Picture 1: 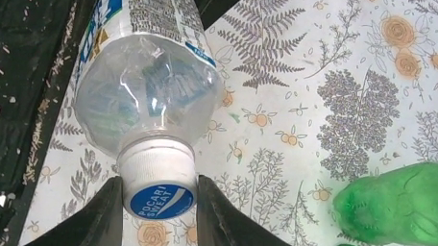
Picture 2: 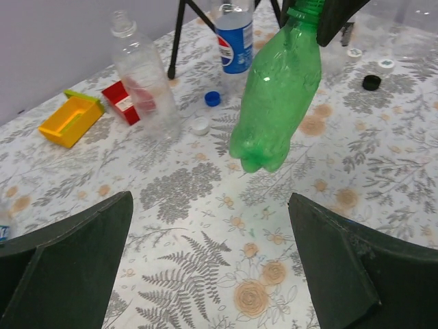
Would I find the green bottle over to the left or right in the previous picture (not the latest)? right
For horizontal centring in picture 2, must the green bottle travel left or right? left
